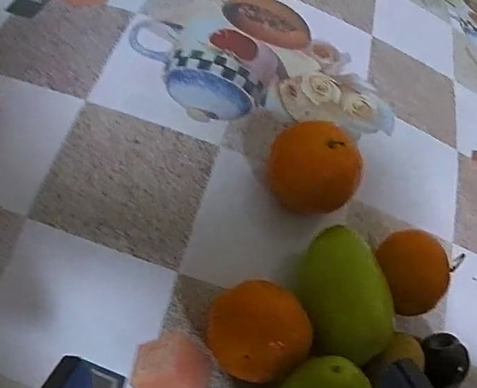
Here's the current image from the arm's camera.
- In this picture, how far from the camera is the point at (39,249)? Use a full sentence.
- Along the camera's viewing axis, the point at (39,249) is 155 mm out.
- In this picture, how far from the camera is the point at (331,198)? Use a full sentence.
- Along the camera's viewing axis, the point at (331,198) is 173 mm out.
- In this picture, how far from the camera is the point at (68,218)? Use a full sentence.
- Along the camera's viewing axis, the point at (68,218) is 164 mm out.
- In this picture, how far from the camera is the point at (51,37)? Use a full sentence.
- Along the camera's viewing axis, the point at (51,37) is 195 mm out.
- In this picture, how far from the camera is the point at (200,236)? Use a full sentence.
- Along the camera's viewing axis, the point at (200,236) is 175 mm out.
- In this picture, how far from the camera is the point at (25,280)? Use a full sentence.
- Along the camera's viewing axis, the point at (25,280) is 149 mm out.
